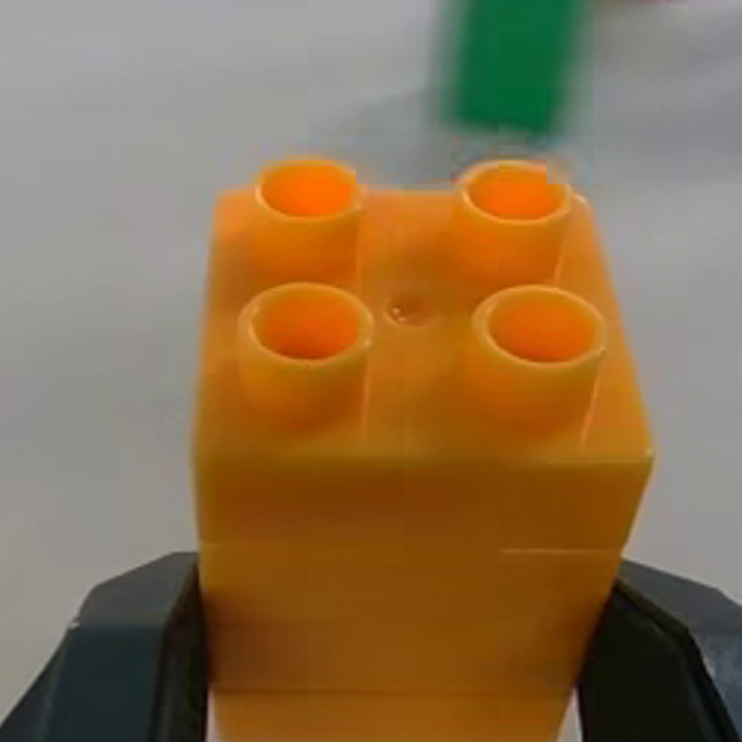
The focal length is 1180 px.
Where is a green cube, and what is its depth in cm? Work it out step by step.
Location: (517, 10)
Edges: (447, 4), (582, 40)
Apparent size = √((582 - 447)² + (40 - 4)²) = 140 px
True size ≈ 3.1 cm
Distance = focal length · true size / apparent size = 1180 · 3.1 / 140 = 26.1 cm
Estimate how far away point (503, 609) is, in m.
0.092
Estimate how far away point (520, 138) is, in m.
0.277
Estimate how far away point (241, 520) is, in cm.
8.8
